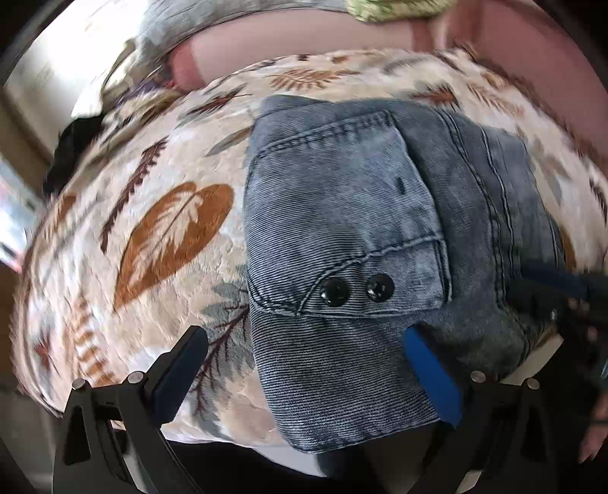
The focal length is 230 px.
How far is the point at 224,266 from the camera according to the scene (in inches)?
6.40

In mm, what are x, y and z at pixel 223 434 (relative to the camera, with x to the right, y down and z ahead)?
(-59, 128, 130)

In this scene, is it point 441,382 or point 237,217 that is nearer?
point 441,382

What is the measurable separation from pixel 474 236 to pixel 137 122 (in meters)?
0.64

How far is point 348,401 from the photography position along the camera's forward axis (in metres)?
0.09

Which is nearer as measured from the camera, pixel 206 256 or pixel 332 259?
pixel 332 259

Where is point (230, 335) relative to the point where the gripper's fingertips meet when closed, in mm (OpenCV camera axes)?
(-47, 13, 11)

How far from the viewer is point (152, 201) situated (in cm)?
22.3

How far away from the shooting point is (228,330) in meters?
0.14

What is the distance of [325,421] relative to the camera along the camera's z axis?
3.52 inches

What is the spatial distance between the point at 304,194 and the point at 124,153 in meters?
0.43

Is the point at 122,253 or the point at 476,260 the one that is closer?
the point at 476,260

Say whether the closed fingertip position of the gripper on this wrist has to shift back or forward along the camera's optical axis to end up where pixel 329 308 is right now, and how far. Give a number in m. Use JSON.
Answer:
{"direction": "back", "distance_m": 0.020}

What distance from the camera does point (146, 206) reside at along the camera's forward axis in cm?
22.1

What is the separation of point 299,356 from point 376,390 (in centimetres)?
4.0

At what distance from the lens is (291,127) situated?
14.3 centimetres

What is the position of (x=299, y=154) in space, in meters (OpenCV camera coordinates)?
(-0.002, -0.068, 0.137)

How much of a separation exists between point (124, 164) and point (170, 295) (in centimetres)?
31.6

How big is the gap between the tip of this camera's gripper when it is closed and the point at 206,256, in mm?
91

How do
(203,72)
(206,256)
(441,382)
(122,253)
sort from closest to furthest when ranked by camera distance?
(441,382)
(206,256)
(122,253)
(203,72)

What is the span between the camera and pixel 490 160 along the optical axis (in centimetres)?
11.2

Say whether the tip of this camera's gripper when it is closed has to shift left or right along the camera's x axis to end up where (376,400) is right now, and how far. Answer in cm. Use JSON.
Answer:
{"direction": "right", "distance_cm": 3.4}

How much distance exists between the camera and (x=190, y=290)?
157mm

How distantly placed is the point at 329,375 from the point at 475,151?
6.59 inches

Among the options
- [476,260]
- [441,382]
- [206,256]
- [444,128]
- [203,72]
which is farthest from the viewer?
[203,72]

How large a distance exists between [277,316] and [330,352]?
32mm

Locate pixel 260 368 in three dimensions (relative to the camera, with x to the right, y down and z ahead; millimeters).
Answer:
(-22, 55, 110)
